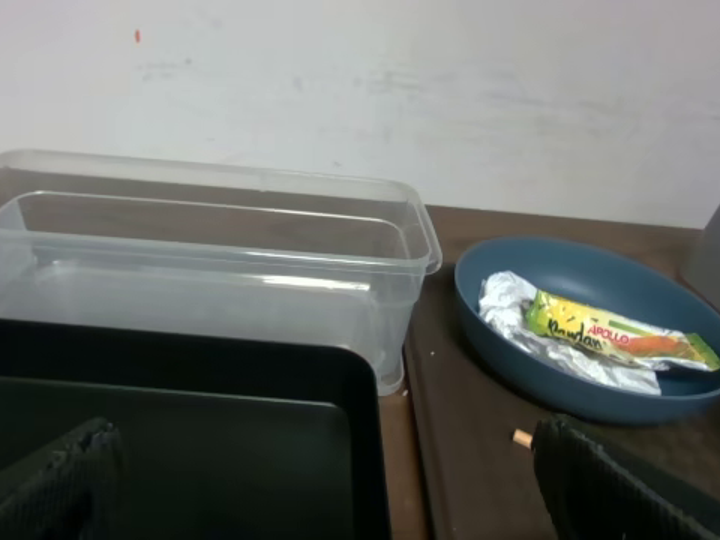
Estimate how far the round dark blue dish near <578, 270> sits to the left or right of the gripper tips. [cm] From here, 22.8 centimetres right.
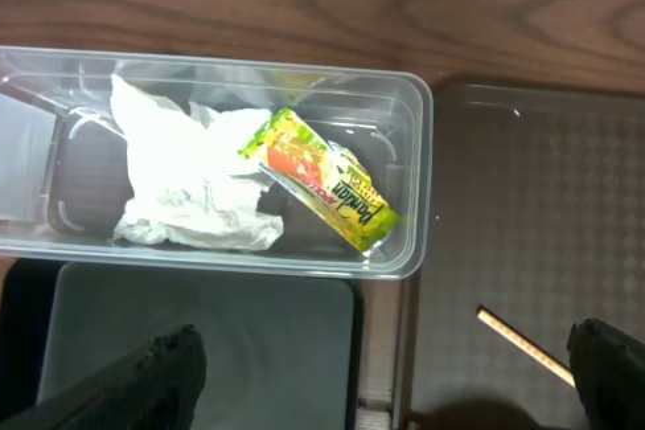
Estimate how far the snack wrapper near <311, 164> sits to the left or right of the gripper tips. [cm] From here, 5.9 centimetres left.
